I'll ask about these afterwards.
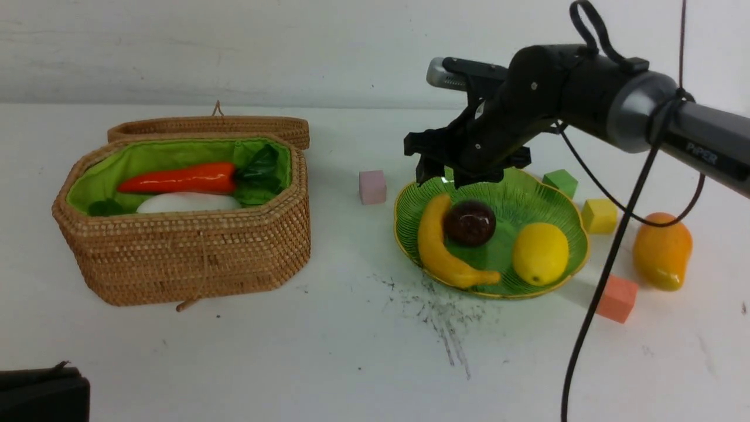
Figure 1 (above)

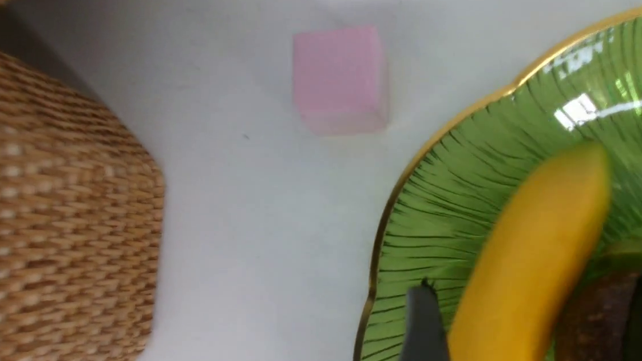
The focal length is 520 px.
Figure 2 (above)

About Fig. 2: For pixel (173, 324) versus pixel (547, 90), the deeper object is pixel (173, 324).
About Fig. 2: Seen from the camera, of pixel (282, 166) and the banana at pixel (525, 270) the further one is pixel (282, 166).
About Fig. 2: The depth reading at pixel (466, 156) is 21.2 cm.
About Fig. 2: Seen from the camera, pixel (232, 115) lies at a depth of 28.0 cm.
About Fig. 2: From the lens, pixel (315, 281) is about 25.0 cm away.
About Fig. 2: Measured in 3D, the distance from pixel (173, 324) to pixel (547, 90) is 20.9 cm.
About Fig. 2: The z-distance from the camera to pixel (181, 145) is 28.5 cm.
